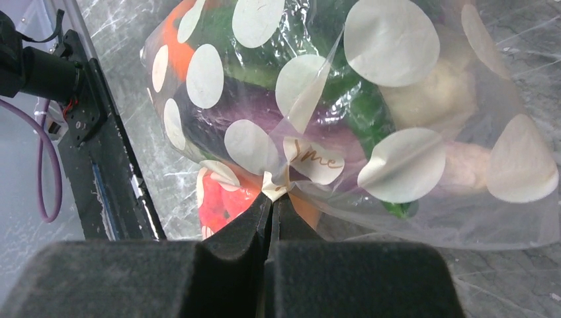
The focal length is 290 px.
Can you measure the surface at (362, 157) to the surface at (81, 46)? 512 mm
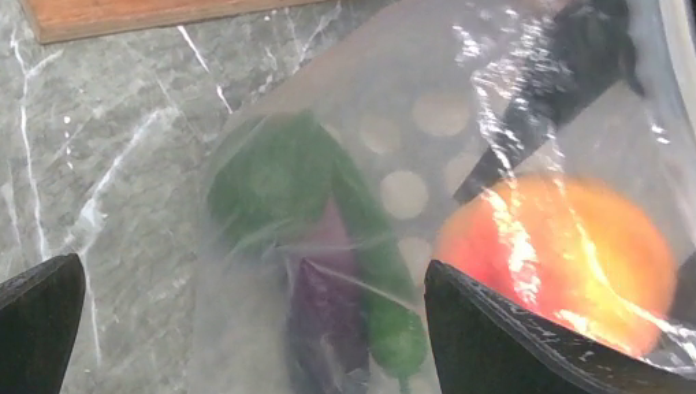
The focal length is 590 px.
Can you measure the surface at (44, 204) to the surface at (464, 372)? 258 mm
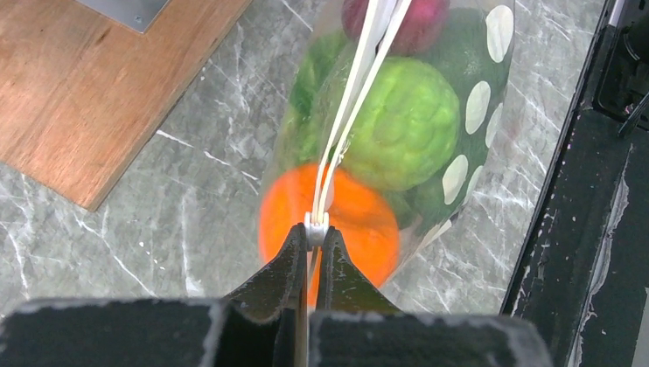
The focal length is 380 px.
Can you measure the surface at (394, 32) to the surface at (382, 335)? 144 mm
